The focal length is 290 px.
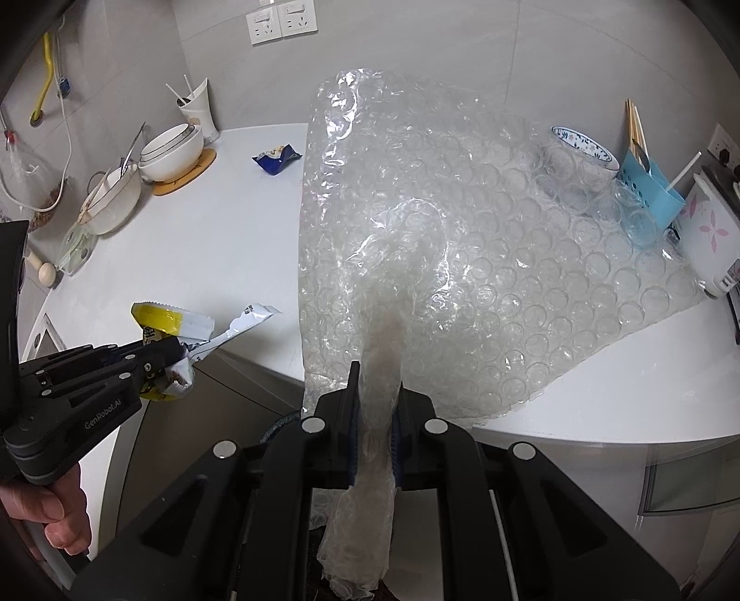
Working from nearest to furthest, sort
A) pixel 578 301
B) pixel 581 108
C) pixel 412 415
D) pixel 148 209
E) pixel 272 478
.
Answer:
1. pixel 272 478
2. pixel 412 415
3. pixel 578 301
4. pixel 581 108
5. pixel 148 209

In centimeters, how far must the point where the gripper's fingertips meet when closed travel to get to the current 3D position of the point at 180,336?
12.8

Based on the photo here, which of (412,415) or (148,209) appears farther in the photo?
(148,209)

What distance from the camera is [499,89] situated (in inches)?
15.54

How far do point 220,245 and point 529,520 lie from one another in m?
0.44

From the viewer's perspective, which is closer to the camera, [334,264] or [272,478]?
[272,478]

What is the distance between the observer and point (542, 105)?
38.4 cm

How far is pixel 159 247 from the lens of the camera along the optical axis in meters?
0.39

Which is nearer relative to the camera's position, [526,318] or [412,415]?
[412,415]

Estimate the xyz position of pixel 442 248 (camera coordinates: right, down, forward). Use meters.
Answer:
(0.028, -0.023, 0.118)

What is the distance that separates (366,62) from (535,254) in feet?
1.84

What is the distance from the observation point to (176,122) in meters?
0.51

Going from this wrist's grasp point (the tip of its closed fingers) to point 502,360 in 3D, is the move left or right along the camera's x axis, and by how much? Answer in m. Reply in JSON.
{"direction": "right", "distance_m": 0.056}

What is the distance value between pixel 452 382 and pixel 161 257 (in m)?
0.48

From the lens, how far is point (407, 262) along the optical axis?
0.12 meters

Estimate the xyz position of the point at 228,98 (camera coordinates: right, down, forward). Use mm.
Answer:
(-395, -541, 537)

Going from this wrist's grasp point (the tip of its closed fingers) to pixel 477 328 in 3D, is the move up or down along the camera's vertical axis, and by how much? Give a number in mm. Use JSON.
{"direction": "up", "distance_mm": 25}

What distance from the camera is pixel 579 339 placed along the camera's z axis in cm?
11.3

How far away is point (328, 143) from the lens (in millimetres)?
117

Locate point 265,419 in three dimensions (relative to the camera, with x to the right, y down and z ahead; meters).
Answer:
(-0.302, 0.318, 0.685)

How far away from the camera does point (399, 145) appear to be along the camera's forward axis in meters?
0.12

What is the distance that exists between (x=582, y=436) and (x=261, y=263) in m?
0.43

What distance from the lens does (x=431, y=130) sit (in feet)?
0.38

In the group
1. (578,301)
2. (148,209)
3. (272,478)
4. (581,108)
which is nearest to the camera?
(272,478)

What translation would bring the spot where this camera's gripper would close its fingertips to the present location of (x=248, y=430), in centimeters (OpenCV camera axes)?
(-32.0, 28.1, 47.5)

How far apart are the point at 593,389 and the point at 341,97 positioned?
350mm

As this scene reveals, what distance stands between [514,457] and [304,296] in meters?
0.10
